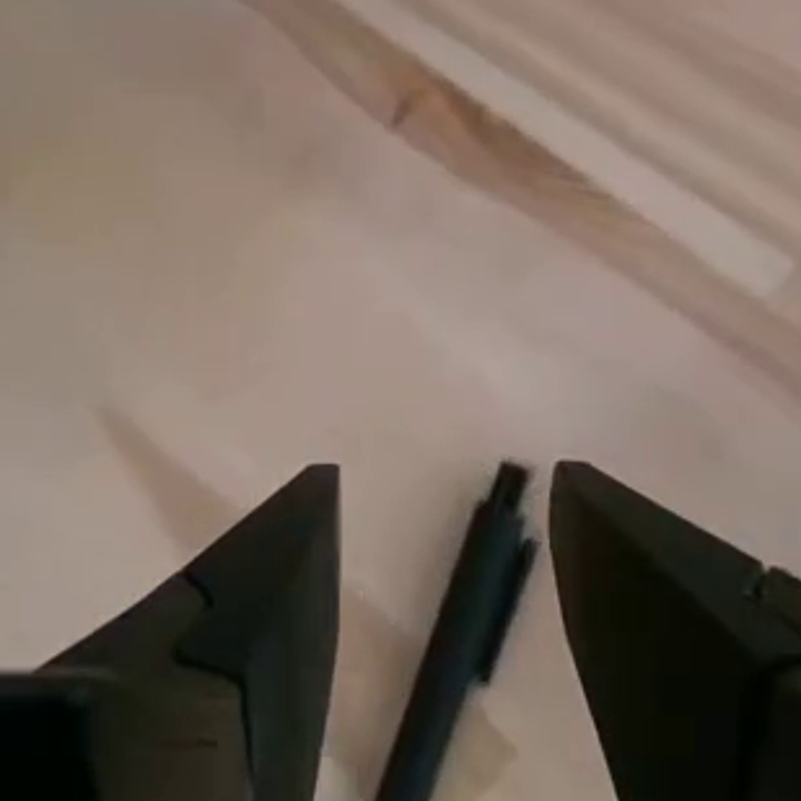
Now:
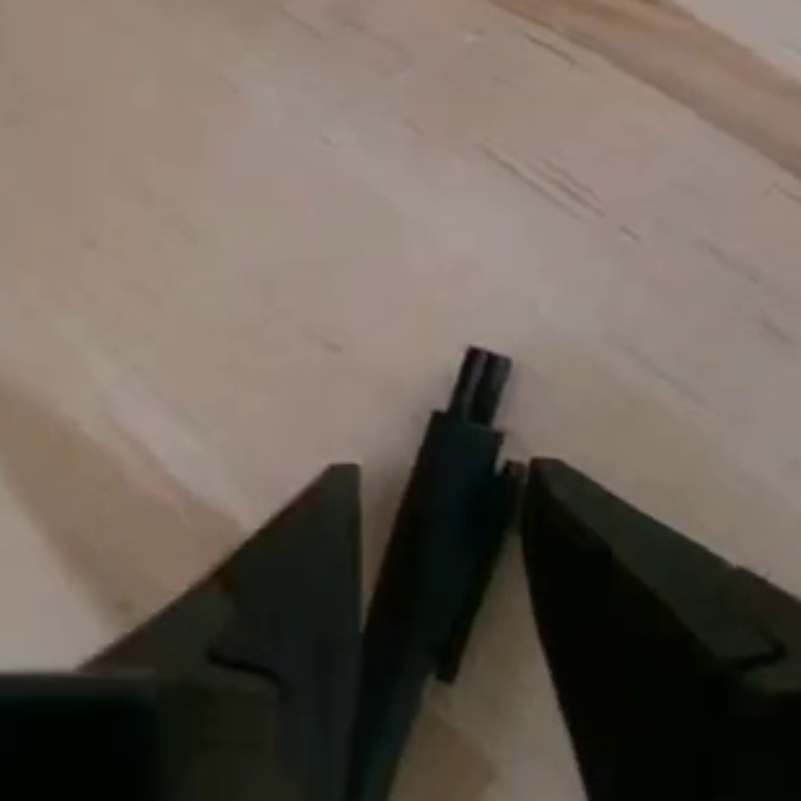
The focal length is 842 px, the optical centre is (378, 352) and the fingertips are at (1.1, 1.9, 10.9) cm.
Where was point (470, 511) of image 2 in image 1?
[502, 573]
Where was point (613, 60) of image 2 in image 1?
[604, 259]
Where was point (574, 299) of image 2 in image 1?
[576, 418]
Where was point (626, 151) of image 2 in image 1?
[613, 318]
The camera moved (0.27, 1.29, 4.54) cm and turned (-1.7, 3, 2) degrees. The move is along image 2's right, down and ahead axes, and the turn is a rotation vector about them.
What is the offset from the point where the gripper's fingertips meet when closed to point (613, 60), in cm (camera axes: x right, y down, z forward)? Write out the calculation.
Match in image 1: (604, 259)
Lens distortion: small
With the camera's turn undone = (604, 259) rotated by (1.7, -3, -2) degrees = (554, 228)
Parallax in y = 228 - 60 = 168 px
Pixels from centre = 228 - 352 = -124 px
Depth = (focal length · move down - pixels from centre · move ahead) / parallax = (842 · 1.29 - (-124) · 4.54) / 168 = (1086.18 - (-562.96)) / 168 = 1649.14 / 168 = 9.8 cm
Right of the camera = (x - centre x) · depth / focal length = (613 - 378) · 9.8 / 842 = 2.7 cm
Down from the camera = (y - centre y) · depth / focal length = (60 - 352) · 9.8 / 842 = -3.4 cm
Offset = (right, down, depth) - fingertips = (2.7, -3.4, 9.8) - (1.1, 1.9, 10.9) = (1.6, -5.3, -1.1) cm
Between the fingers? no
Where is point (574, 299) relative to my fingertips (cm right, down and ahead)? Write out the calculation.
Match in image 1: (576, 418)
Lens distortion: small
With the camera's turn undone = (576, 418) rotated by (1.7, -3, -2) degrees = (531, 386)
Parallax in y = 386 - 299 = 87 px
Pixels from centre = 386 - 352 = 34 px
Depth = (focal length · move down - pixels from centre · move ahead) / parallax = (842 · 1.29 - 34 · 4.54) / 87 = (1086.18 - 154.36) / 87 = 931.82 / 87 = 10.7 cm
Right of the camera = (x - centre x) · depth / focal length = (574 - 378) · 10.7 / 842 = 2.5 cm
Down from the camera = (y - centre y) · depth / focal length = (299 - 352) · 10.7 / 842 = -0.7 cm
Offset = (right, down, depth) - fingertips = (2.5, -0.7, 10.7) - (1.1, 1.9, 10.9) = (1.4, -2.6, -0.2) cm
Between the fingers? no
